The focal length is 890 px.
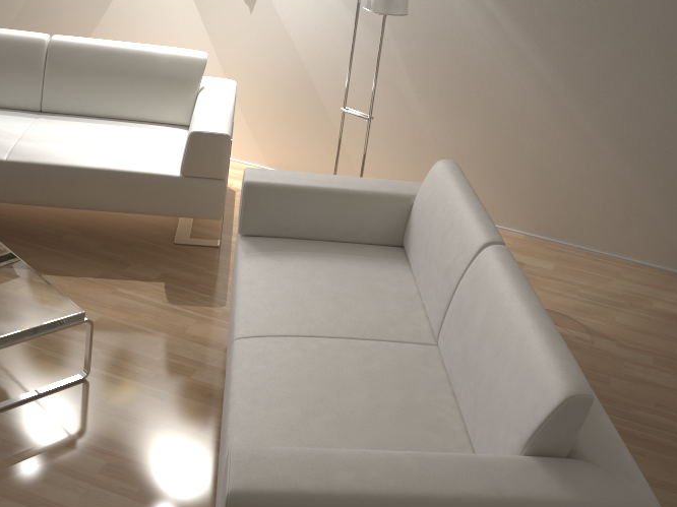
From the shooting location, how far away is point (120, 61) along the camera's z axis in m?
4.16

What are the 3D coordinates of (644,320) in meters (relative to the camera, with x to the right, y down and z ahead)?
(1.33, 0.29, 3.92)

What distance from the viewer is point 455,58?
14.4 feet

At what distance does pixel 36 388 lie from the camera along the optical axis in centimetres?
300

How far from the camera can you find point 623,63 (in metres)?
4.13

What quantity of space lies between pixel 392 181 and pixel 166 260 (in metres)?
1.08

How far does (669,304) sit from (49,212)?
2.85 metres

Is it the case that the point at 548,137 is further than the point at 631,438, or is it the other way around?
the point at 548,137

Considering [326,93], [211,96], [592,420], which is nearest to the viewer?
[592,420]

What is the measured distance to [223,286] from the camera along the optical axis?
147 inches

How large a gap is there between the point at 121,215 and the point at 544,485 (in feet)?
9.11

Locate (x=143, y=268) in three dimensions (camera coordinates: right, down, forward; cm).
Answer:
(-80, 5, 379)

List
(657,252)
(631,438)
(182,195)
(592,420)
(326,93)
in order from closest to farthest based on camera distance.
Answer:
(592,420)
(631,438)
(182,195)
(657,252)
(326,93)

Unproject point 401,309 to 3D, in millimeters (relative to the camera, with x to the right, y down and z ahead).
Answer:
(199, 172, 2902)

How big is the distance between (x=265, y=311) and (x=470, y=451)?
80cm

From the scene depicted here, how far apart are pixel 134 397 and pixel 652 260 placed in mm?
2657

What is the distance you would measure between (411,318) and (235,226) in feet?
5.31

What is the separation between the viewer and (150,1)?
4.88 m

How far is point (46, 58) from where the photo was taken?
414cm

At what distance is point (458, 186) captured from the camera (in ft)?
9.84

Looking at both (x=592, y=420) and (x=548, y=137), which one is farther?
(x=548, y=137)

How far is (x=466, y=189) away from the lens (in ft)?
9.75

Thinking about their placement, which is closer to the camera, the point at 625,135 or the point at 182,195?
the point at 182,195
